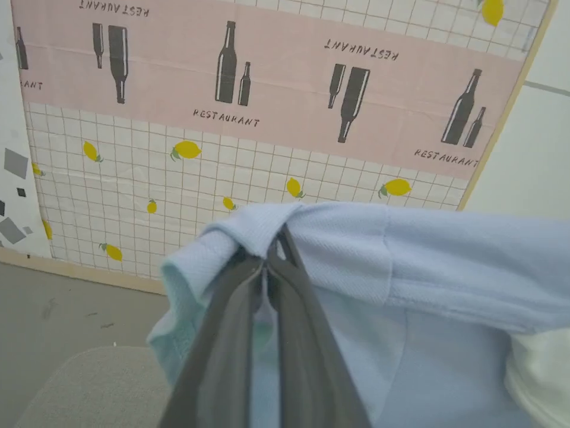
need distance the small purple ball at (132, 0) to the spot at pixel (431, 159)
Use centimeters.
No small purple ball visible.
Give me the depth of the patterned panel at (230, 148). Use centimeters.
77.5
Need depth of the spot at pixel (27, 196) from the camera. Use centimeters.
82.3
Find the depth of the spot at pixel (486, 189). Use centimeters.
91.1
